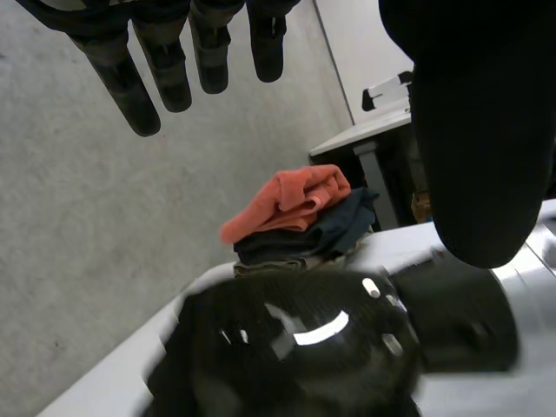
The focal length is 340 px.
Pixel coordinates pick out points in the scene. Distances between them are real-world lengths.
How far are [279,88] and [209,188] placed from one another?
0.828 meters

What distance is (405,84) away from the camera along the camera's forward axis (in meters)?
1.828

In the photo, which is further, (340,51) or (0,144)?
(340,51)

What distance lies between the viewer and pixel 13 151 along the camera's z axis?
610mm

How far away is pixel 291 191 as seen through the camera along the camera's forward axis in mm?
526

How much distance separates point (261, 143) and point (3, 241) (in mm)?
967

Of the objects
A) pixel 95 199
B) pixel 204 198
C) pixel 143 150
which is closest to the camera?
pixel 95 199

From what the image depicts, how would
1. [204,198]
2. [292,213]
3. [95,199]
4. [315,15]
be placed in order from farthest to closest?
[315,15] → [204,198] → [95,199] → [292,213]

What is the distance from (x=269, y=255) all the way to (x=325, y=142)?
148.3 centimetres

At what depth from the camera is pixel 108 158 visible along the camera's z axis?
0.773m

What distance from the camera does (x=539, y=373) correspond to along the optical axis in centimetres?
29.6

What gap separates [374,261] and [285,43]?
1.598 metres

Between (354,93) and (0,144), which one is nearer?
(0,144)

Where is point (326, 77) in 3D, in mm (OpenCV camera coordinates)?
(329, -931, 2366)

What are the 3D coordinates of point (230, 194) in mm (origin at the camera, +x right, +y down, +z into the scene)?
(-161, -58, 1144)

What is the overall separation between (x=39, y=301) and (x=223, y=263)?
51.0 centimetres

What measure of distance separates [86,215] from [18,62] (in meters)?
0.318

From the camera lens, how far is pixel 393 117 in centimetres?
182.4

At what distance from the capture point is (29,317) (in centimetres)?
57.4

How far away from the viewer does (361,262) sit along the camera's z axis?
2.062ft

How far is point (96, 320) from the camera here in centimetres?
67.2

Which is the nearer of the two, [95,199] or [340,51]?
[95,199]

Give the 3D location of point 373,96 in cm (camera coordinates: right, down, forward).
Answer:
(52.9, -64.3, 190.8)
